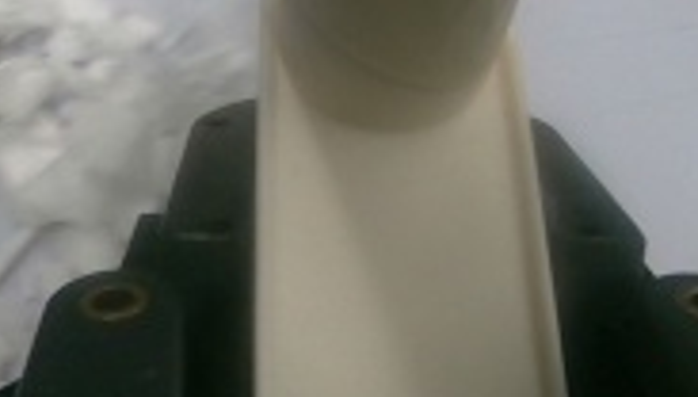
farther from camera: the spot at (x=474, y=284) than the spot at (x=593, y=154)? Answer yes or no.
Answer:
No
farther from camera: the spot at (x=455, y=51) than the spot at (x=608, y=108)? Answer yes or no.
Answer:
No
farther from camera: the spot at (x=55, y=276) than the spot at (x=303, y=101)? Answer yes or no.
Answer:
Yes
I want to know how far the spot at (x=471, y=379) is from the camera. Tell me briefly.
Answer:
Depth: 8 centimetres.
